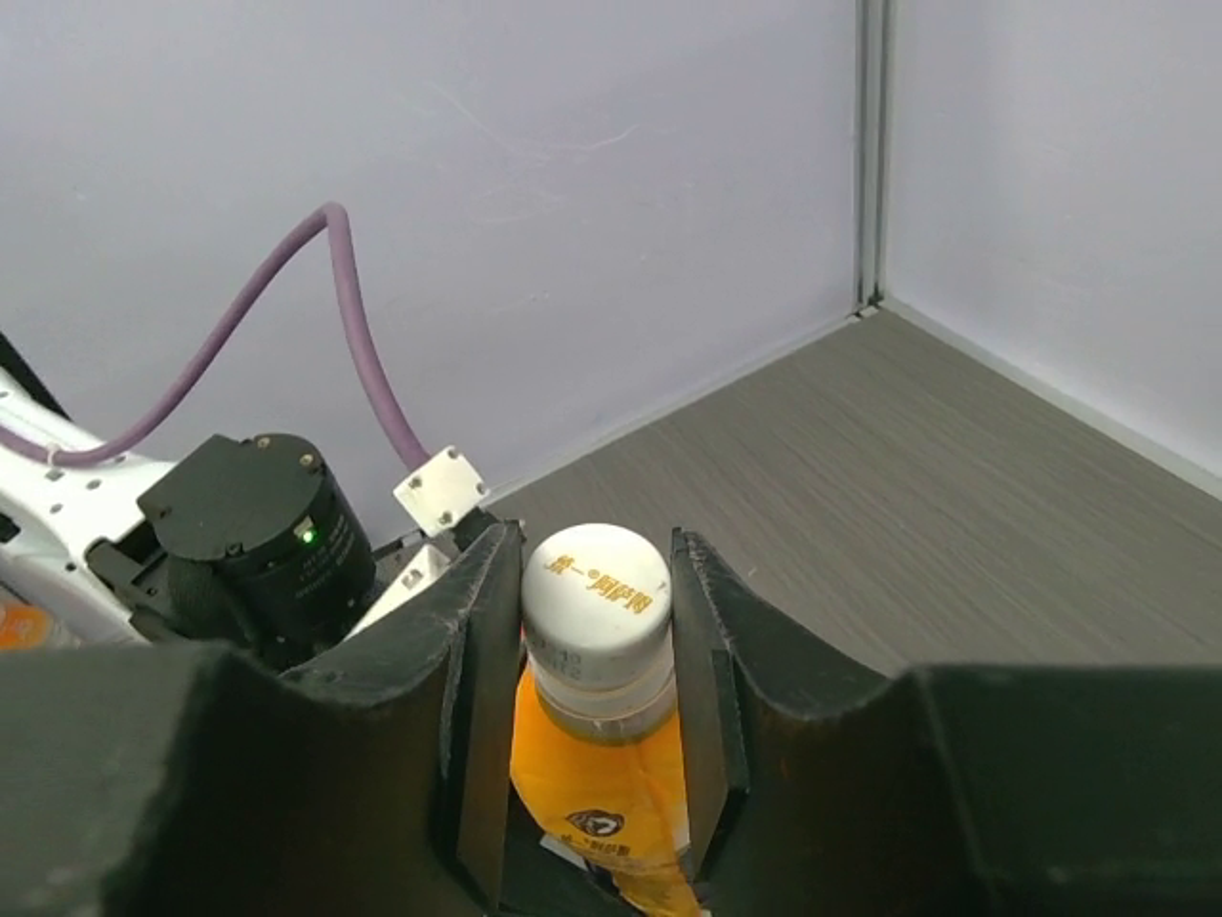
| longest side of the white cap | 3.7 cm |
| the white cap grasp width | 2.5 cm |
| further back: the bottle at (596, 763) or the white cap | the bottle |
